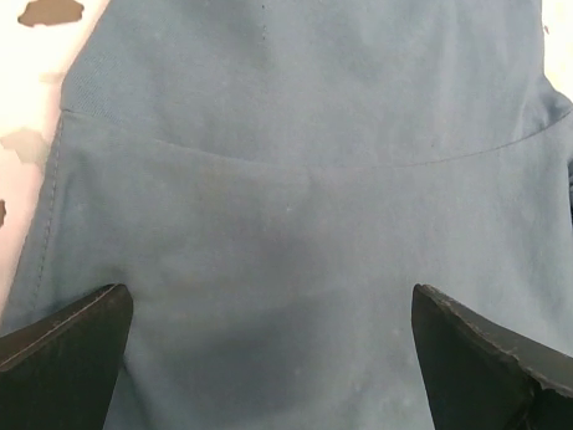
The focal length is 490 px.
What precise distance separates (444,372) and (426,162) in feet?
0.359

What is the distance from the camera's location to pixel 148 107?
0.527 feet

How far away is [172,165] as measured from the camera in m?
0.161

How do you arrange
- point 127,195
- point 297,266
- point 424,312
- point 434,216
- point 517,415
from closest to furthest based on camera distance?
1. point 517,415
2. point 424,312
3. point 127,195
4. point 297,266
5. point 434,216

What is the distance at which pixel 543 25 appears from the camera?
0.253 m

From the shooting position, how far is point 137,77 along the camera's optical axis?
0.160m

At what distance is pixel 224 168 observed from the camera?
0.168 metres

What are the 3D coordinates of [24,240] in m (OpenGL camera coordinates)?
(-0.078, -0.008, -0.144)

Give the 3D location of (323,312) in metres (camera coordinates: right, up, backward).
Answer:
(0.014, -0.036, -0.178)

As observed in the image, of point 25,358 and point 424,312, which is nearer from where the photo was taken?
point 25,358

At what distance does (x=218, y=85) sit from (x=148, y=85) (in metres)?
0.024

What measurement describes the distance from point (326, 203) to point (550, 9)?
182 mm

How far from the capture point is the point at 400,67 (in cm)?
20.4

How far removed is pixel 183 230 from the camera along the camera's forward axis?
0.523ft

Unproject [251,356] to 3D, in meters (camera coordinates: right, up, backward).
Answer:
(-0.012, -0.048, -0.164)

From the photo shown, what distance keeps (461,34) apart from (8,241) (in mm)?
202

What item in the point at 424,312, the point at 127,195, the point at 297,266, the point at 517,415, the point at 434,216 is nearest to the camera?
the point at 517,415

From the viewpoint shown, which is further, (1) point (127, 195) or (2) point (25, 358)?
(1) point (127, 195)

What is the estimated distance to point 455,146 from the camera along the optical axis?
8.35 inches

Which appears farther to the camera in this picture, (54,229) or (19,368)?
(54,229)

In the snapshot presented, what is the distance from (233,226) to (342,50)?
0.085m

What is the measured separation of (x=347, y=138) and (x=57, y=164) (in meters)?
0.104

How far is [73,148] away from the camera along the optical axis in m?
0.151
